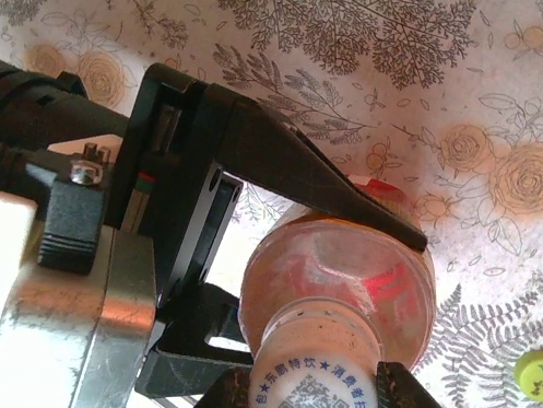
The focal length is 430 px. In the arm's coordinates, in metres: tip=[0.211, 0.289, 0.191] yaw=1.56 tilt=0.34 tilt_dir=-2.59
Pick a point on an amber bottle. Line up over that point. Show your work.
Amber bottle: at (373, 289)
Spot straight below the gripper: (312, 386)
Error right in the image ≈ 0.012 m
Error up in the image ≈ 0.012 m
Image right, in the arm's axes = (cos(yaw), sin(yaw)) = (cos(1.56), sin(1.56)) = (0.011, 1.000)
Image up, in the arm's axes = (-sin(yaw), cos(yaw)) = (-1.000, 0.011)
Move = error right * image right + error up * image up = 0.012 * (0.011, 1.000) + 0.012 * (-1.000, 0.011) = (-0.012, 0.012) m
Goal = tip + move = (0.211, 0.289) + (-0.012, 0.012) = (0.199, 0.301) m
Length of the move = sqrt((-0.012)^2 + 0.012^2) = 0.017 m
Lined up before the move (within 0.02 m)? 0.017 < 0.02, so yes
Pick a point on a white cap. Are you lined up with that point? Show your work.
White cap: at (310, 406)
Spot straight below the gripper: (312, 386)
Error right in the image ≈ 0.001 m
Error up in the image ≈ -0.001 m
Image right, in the arm's axes = (cos(yaw), sin(yaw)) = (cos(1.56), sin(1.56)) = (0.011, 1.000)
Image up, in the arm's axes = (-sin(yaw), cos(yaw)) = (-1.000, 0.011)
Move = error right * image right + error up * image up = 0.001 * (0.011, 1.000) + (-0.001) * (-1.000, 0.011) = (0.001, 0.001) m
Goal = tip + move = (0.211, 0.289) + (0.001, 0.001) = (0.212, 0.290) m
Length of the move = sqrt(0.001^2 + 0.001^2) = 0.001 m
Lined up (within 0.02 m)? 0.001 < 0.02, so yes
